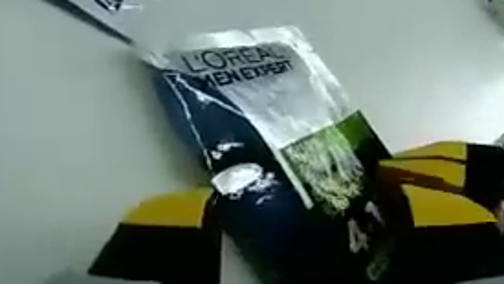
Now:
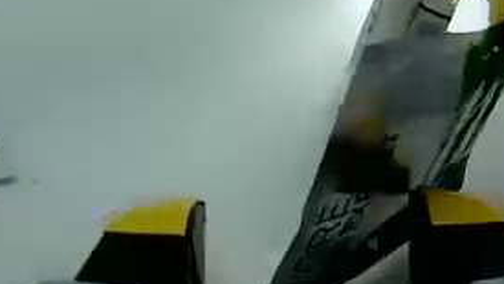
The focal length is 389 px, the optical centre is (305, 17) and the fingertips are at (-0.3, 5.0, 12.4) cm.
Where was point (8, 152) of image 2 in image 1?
[143, 19]
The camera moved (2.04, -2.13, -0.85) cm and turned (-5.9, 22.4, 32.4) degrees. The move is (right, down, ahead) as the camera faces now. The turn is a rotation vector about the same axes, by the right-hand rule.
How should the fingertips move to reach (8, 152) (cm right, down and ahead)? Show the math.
Same point in image 1: (143, 19)
Lens distortion: too large to triangulate
Estimated depth ~ 13.0 cm
Right of the camera ~ -13.5 cm
Down from the camera ~ 6.2 cm
From the fingertips = (right, down, depth) - fingertips = (-13.5, 6.2, 13.0) - (-0.3, 5.0, 12.4) = (-13.2, 1.2, 0.6) cm
Would the fingertips close on that exact spot? no
